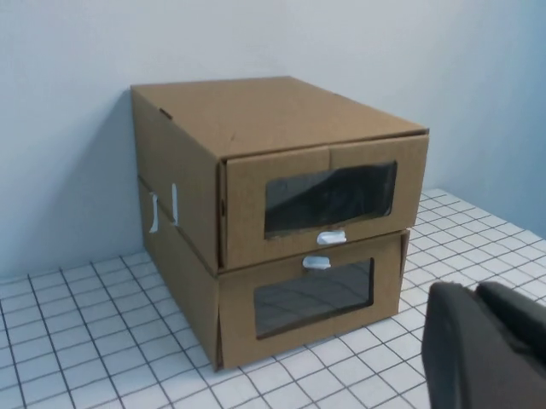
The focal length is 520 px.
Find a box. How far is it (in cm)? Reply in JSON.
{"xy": [266, 169], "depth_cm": 53.3}
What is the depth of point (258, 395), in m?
0.593
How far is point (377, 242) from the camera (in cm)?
66.0
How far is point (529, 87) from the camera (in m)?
1.192
